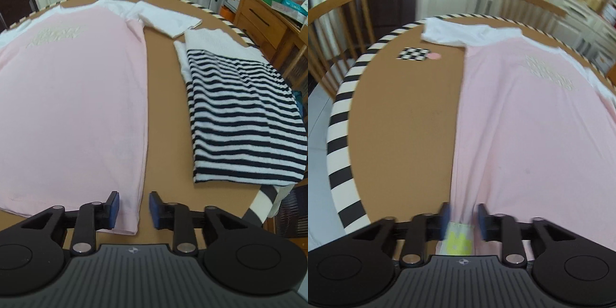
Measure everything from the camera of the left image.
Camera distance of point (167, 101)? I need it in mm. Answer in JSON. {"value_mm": 223}
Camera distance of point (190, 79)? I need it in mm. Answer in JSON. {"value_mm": 234}
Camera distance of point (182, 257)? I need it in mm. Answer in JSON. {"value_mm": 53}
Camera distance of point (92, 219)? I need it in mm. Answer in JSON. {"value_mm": 76}
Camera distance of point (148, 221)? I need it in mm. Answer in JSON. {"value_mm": 153}
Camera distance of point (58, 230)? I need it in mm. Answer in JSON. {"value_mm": 68}
